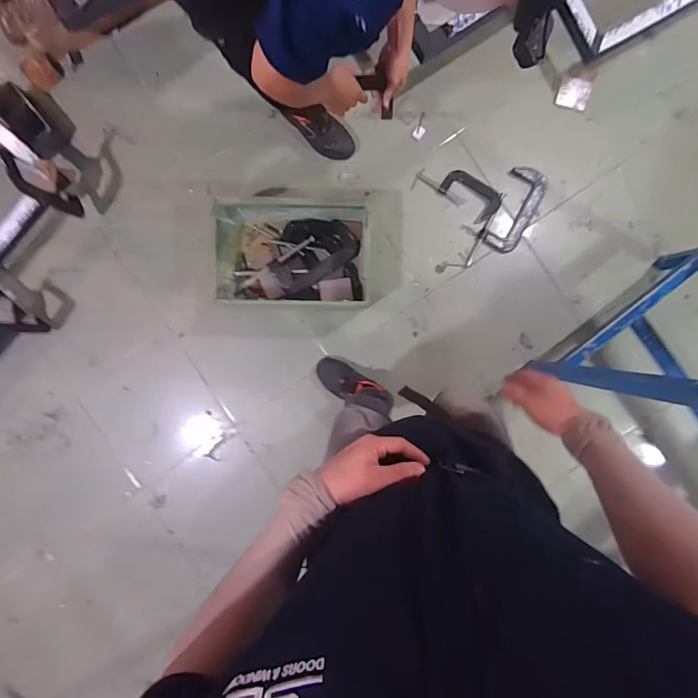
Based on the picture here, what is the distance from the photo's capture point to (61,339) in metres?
1.395

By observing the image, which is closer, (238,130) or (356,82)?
(356,82)

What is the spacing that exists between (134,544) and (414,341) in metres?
1.232

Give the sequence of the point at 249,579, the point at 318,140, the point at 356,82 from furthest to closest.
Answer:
the point at 318,140 > the point at 356,82 > the point at 249,579

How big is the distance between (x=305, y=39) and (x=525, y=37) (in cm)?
34.5

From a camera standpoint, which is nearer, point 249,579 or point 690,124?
point 249,579

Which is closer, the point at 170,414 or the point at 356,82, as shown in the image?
the point at 356,82

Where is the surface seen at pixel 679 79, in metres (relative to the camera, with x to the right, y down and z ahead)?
(1.109, -0.904, 1.392)

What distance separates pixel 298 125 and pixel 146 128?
0.505 metres

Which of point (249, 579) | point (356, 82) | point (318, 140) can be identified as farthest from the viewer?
point (318, 140)

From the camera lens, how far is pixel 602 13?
1.601 metres

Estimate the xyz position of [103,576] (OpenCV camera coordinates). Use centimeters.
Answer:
(-87.8, 81.2, 148.3)

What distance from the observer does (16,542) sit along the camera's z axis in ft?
4.822

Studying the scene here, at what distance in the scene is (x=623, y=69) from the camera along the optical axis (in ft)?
4.494

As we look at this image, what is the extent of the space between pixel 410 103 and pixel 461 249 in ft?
1.639

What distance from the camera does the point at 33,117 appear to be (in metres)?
1.268

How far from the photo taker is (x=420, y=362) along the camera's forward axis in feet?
5.074

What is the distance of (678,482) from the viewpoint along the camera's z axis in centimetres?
140.4

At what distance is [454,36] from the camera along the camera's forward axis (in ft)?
4.000

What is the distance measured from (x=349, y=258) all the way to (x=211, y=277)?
18.62 inches

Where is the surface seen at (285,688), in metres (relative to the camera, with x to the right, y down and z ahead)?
(-0.034, 0.181, 0.222)

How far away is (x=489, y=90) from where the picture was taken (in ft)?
4.376

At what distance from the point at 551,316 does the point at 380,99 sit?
0.892 meters
